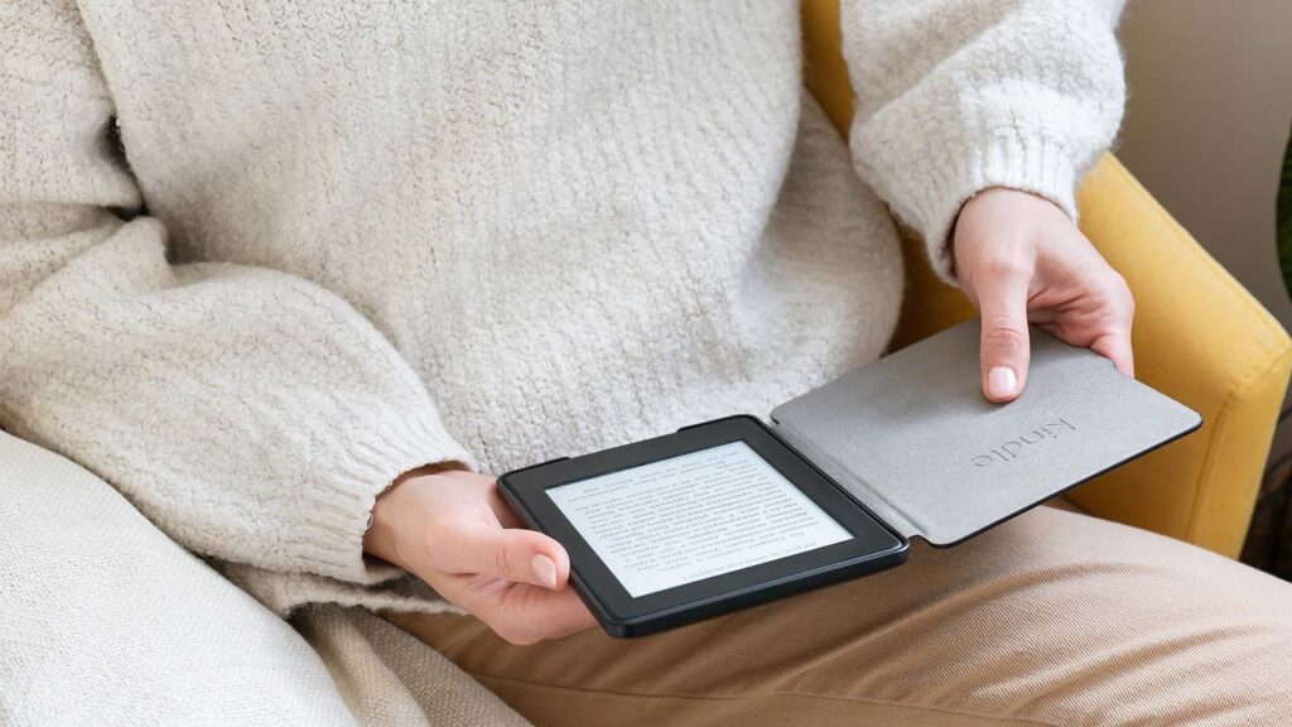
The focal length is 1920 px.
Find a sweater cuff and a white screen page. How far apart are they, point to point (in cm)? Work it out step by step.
Sweater cuff: pixel (973, 176), depth: about 91.8 cm
White screen page: pixel (693, 516), depth: about 78.8 cm
Gap across the image: about 20.5 cm
Depth gap = 91.8 - 78.8 = 13.0 cm
Total distance = sqrt(gap across the image^2 + depth gap^2) = sqrt(20.5^2 + 13.0^2) = 24.3 cm
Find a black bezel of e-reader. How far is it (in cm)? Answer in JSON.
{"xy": [719, 586], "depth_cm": 74.3}
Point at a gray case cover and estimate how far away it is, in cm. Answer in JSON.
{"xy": [969, 436], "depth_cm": 82.8}
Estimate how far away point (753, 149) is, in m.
0.972
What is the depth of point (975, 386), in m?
0.865
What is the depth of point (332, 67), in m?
0.874
